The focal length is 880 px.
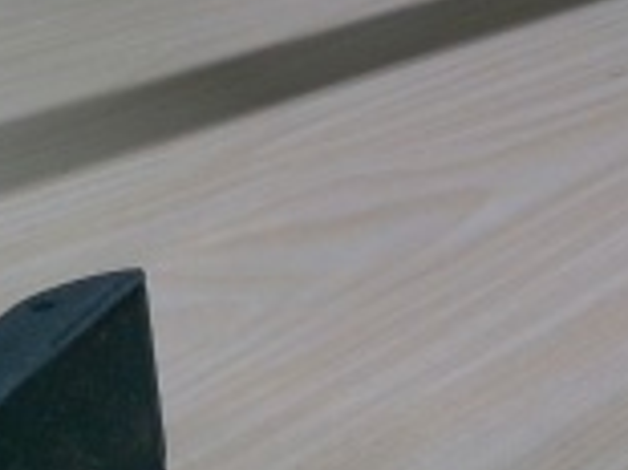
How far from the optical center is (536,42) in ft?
1.312

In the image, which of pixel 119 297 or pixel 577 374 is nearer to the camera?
pixel 119 297

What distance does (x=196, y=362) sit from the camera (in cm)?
24.8

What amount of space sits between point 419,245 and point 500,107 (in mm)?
99

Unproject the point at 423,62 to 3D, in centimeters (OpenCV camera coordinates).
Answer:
(4.9, -7.7, 39.1)

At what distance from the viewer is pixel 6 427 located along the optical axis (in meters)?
0.075

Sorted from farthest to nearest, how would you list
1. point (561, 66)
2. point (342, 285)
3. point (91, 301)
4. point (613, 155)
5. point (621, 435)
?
point (561, 66)
point (613, 155)
point (342, 285)
point (621, 435)
point (91, 301)

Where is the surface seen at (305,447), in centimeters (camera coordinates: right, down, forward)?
(-0.1, 5.2, 21.7)

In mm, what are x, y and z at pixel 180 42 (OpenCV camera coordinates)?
(-60, -90, 433)

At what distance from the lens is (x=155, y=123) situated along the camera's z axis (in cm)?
36.7

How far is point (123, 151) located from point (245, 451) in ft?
0.535

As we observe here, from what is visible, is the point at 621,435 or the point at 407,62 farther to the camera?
the point at 407,62

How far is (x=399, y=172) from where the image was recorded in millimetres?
318

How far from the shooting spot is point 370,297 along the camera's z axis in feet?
0.857

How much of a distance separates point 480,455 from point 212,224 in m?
0.132

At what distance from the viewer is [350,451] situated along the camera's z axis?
0.703ft

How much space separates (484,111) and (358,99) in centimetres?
5.3

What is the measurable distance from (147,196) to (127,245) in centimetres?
2.9

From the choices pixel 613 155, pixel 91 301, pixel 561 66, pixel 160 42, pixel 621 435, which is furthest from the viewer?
pixel 160 42

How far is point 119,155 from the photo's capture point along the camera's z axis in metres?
0.347

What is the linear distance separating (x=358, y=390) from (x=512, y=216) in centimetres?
9.1

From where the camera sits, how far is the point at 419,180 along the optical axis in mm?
312

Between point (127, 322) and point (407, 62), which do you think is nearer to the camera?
point (127, 322)
